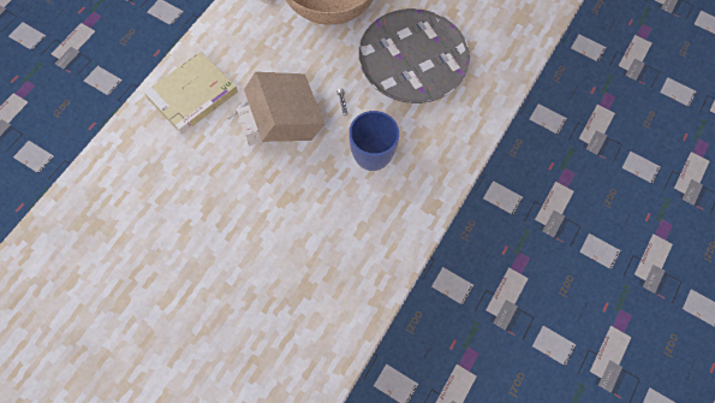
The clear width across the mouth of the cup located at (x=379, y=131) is 0.067 m.
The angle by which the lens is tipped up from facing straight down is 22°.
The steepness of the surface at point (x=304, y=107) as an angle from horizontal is 31°.
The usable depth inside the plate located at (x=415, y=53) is 0.013 m.
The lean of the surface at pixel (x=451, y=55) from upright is 90°.
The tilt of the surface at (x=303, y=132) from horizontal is 90°.
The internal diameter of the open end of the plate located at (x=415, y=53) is 0.179 m.
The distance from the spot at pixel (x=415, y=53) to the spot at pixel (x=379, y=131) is 0.167 m.
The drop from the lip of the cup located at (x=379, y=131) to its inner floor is 0.068 m.
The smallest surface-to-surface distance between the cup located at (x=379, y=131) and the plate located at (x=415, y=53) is 0.062 m.
